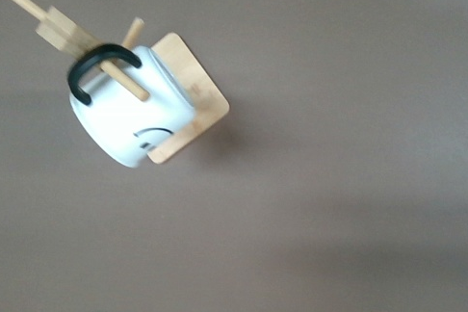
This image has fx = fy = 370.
Does the cup at (x=127, y=126) fit in 20 cm of space side to side?
=> Yep.
please estimate depth for the cup at (x=127, y=126)
No need to be exact.
=> The depth is 33 cm.
From the cup at (x=127, y=126), how far is the black handle at (x=103, y=52)? No need to be exact.
=> roughly 6 cm
